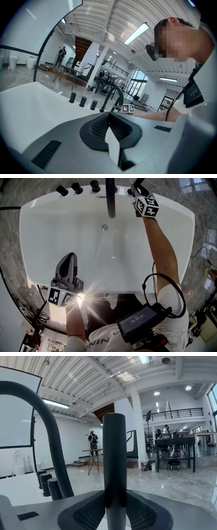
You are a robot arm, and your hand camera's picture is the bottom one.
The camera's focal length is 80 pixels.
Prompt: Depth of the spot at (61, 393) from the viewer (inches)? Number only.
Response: 97.5

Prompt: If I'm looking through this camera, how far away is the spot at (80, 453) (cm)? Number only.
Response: 472.8

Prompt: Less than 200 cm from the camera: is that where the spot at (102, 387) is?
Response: no

